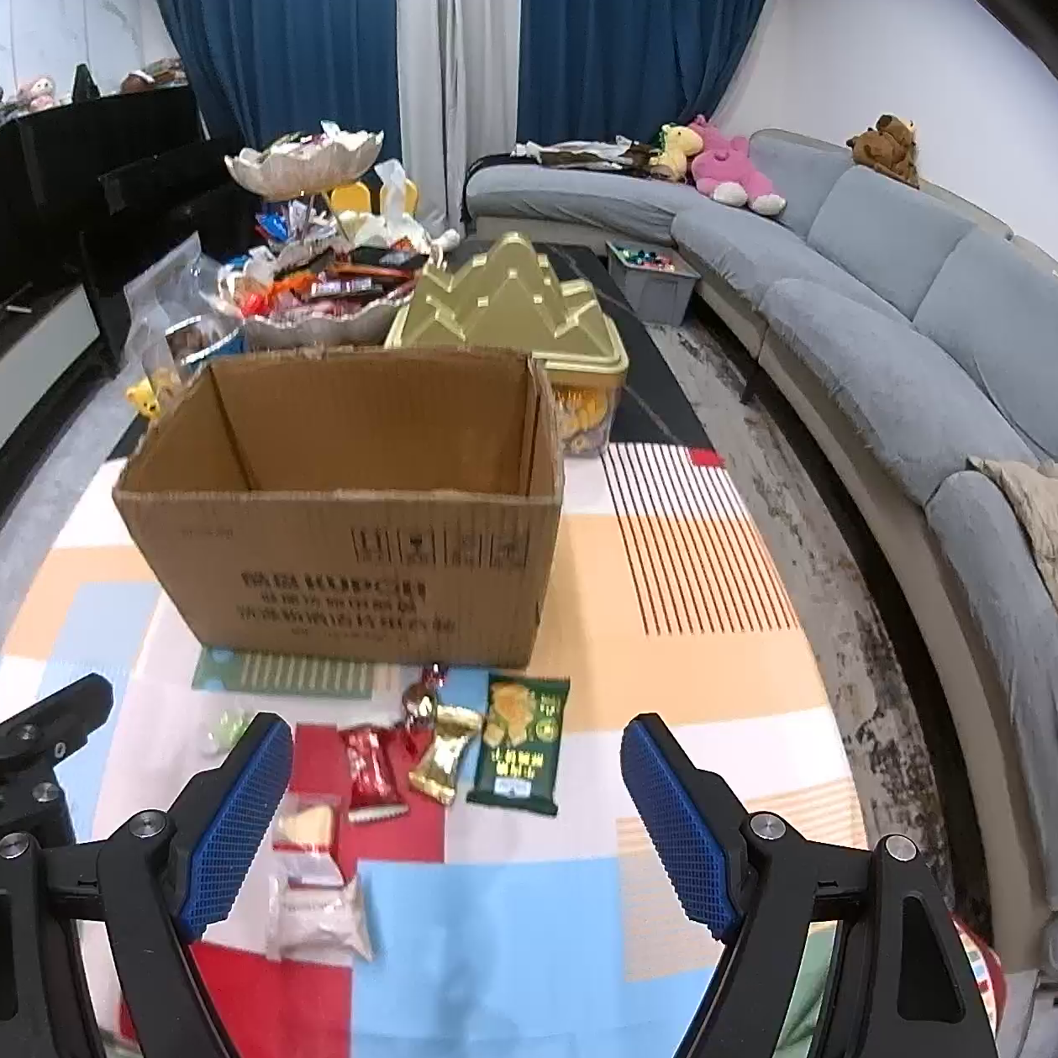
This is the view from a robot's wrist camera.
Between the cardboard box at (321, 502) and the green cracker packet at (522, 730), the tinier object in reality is the green cracker packet.
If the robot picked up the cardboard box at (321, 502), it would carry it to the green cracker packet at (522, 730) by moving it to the right in the frame.
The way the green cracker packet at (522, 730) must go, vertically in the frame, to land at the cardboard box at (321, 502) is up.
